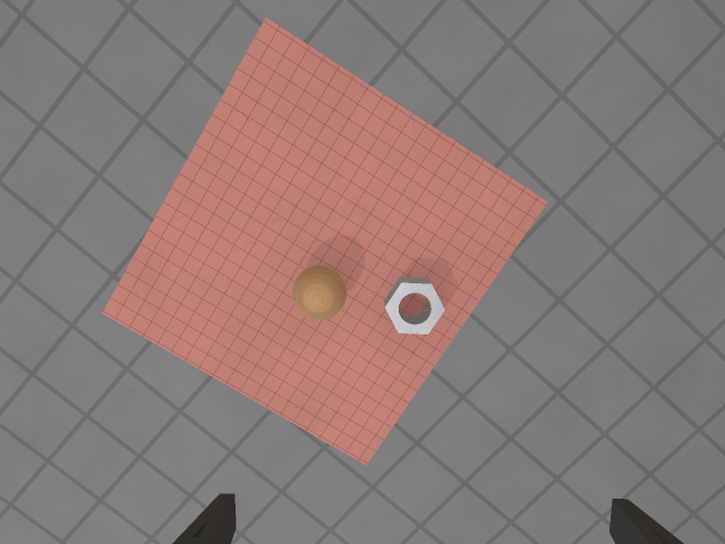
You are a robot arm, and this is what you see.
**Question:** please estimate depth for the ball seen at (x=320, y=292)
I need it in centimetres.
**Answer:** Its depth is about 40.5 cm.

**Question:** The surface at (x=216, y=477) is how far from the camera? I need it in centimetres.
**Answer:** Maybe 47.8 cm.

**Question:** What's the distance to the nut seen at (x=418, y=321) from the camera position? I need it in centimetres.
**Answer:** The depth is 43.5 cm.

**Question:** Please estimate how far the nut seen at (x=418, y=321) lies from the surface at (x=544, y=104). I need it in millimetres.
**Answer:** Close to 182 mm.

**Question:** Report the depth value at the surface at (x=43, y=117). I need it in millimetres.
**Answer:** I'd say 421 mm.

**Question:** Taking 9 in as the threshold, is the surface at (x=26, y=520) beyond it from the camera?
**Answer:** yep

